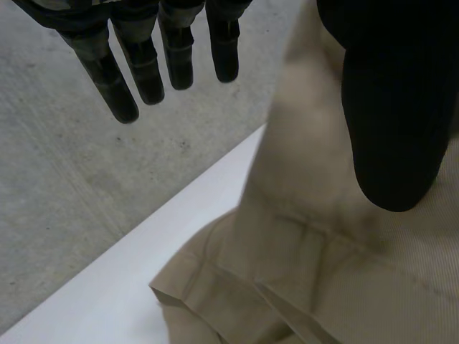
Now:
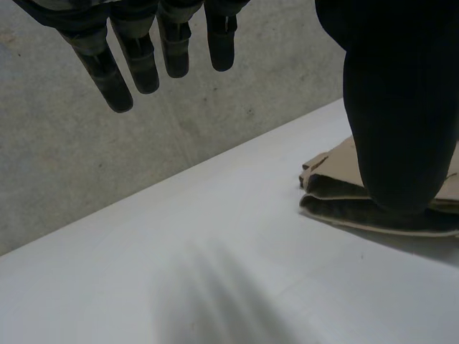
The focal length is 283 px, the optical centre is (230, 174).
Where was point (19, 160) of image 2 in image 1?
out of view
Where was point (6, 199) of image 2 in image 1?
out of view
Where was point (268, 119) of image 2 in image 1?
[209, 149]
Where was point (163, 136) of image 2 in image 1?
[62, 205]
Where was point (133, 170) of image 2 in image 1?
[17, 274]
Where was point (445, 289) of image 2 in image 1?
out of view
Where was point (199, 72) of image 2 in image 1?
[101, 102]
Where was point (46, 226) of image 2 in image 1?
out of view
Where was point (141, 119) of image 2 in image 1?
[17, 186]
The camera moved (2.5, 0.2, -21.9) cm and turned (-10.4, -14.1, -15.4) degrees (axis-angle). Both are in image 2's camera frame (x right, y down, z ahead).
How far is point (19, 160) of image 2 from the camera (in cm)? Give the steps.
Same point in image 1: out of view, so can't triangulate
Depth ≈ 61.4 cm
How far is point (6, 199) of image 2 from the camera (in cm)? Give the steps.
Same point in image 1: out of view, so can't triangulate
Depth ≈ 61.9 cm
